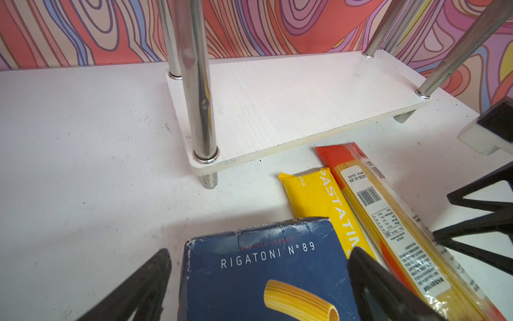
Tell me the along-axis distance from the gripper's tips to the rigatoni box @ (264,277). 29 mm along the approach axis.
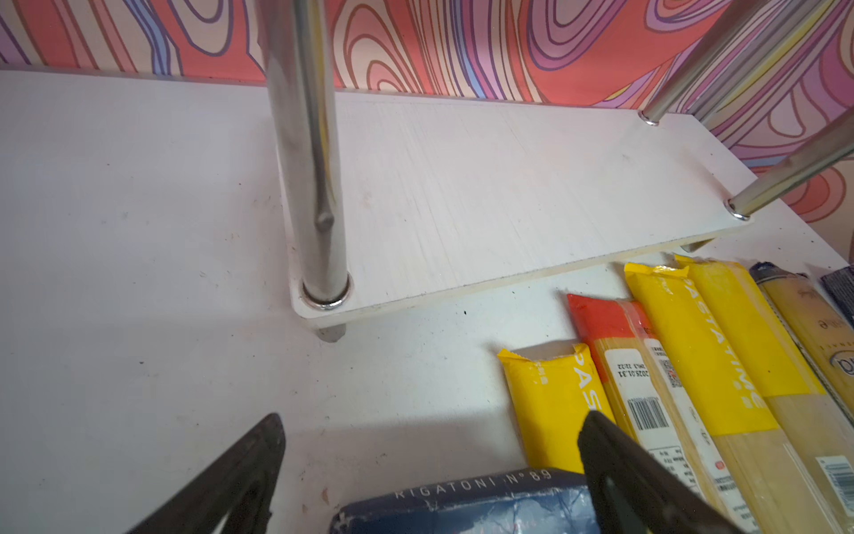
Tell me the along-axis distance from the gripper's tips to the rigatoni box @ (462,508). 15 mm along the approach axis.
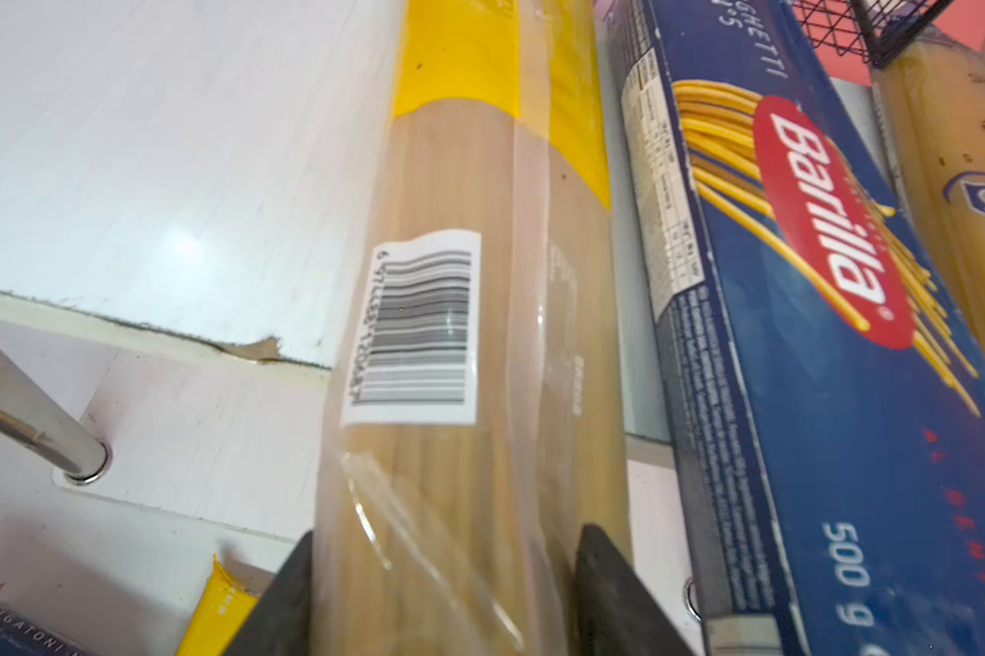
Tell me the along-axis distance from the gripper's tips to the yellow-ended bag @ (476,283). 35 mm along the approach axis.
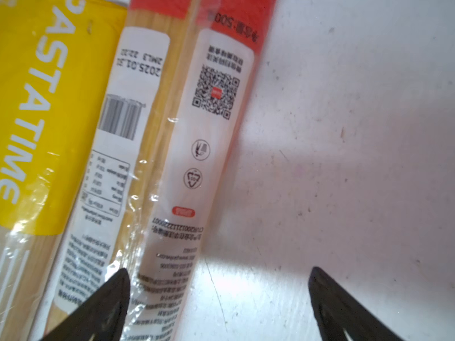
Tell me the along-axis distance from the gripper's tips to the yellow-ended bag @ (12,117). 53 mm along the approach axis.
